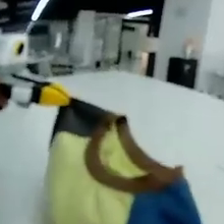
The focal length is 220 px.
Estimate the camera's range to the white pillar at <208, 18>. In m, please.
2.554 m
Where along the depth axis is the spot at <109, 87>, counting from the camera (m)?
1.332 m
From the viewpoint of this shot, is the spot at <45, 161> under 0.2 m away? True or false?
false
The spot at <128, 60> and the spot at <43, 152>: which one is nearer to the camera?
the spot at <43, 152>
What's the camera depth reading for the spot at <215, 153> (m)?
0.520 m
What is the distance between the camera and the spot at <31, 164> (m)?
0.511 m
